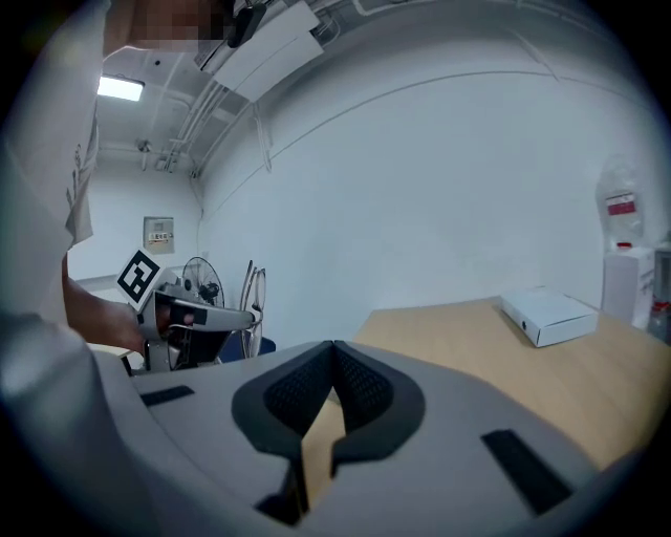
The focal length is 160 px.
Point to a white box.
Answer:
(548, 315)

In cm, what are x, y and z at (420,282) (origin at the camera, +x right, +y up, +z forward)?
(44.9, -9.5, 79.2)

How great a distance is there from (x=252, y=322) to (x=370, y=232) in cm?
81.7

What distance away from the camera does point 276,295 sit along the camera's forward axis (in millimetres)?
1298

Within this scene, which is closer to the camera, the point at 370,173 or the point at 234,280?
the point at 370,173

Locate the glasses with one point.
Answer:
[261, 283]

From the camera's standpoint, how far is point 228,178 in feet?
5.251

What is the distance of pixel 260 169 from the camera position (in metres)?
1.308

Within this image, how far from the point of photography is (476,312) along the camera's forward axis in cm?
54.1

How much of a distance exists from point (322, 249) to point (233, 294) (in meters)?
1.355

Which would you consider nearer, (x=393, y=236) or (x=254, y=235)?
(x=393, y=236)

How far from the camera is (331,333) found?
1073 millimetres

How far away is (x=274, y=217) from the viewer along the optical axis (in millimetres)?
1247

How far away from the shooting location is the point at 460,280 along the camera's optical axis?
69.4 centimetres

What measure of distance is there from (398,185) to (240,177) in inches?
65.17

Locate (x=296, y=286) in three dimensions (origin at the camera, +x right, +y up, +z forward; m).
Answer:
(-0.317, -0.168, 1.184)

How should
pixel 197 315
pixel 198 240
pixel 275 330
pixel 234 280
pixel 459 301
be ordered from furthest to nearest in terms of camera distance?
pixel 198 240, pixel 234 280, pixel 275 330, pixel 459 301, pixel 197 315

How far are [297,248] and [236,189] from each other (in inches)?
46.01

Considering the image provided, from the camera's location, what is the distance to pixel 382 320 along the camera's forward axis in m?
0.746
